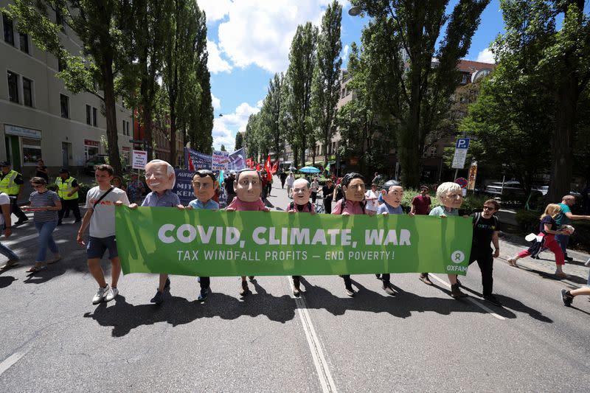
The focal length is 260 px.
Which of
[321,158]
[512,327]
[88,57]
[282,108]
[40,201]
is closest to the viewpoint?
[512,327]

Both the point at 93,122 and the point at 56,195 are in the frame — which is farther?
the point at 93,122

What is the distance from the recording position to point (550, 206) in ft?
18.4

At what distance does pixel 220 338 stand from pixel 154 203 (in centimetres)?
209

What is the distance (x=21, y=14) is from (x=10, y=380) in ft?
51.0

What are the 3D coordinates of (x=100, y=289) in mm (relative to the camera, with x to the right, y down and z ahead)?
(-2743, 1311, 3684)

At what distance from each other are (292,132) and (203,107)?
13.2 metres

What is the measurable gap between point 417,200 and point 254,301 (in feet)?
14.6

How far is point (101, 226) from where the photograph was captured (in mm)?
3605

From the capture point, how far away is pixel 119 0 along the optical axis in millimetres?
12586

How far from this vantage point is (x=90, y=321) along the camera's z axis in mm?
3227

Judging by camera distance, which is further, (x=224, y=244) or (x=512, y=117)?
(x=512, y=117)

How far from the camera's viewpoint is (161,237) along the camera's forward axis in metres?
3.66

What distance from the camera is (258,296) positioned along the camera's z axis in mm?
4121

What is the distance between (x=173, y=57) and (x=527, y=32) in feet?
74.7

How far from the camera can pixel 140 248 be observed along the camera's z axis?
11.9ft

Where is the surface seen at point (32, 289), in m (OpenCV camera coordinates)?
(-3.98, 1.41, 3.96)

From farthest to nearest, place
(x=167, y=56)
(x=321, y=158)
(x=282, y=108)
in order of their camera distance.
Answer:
(x=321, y=158) → (x=282, y=108) → (x=167, y=56)

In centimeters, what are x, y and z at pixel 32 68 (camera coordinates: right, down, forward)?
(-1877, -914, 1869)

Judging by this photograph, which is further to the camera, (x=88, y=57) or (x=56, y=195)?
(x=88, y=57)

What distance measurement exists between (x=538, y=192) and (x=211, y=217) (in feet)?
90.4

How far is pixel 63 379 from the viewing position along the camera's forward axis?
2.34 metres

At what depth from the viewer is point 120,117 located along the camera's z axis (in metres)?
33.6
